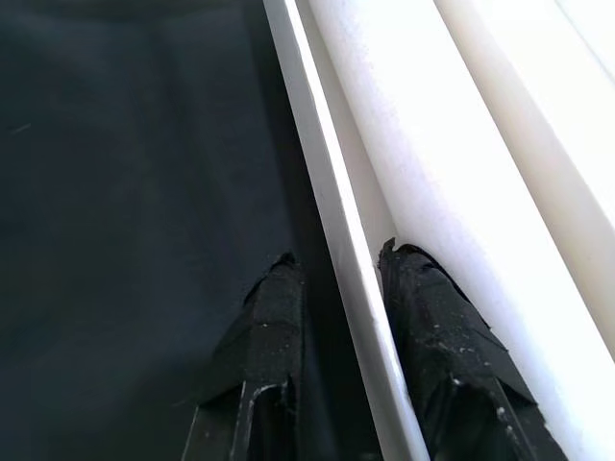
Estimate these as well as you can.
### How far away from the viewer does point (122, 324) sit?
13.0 centimeters.

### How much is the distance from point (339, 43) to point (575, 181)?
7.6 centimeters.

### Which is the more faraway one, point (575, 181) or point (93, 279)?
Point (93, 279).

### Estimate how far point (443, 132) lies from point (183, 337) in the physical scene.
10.2 centimeters.

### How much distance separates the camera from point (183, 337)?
12.9 centimeters.

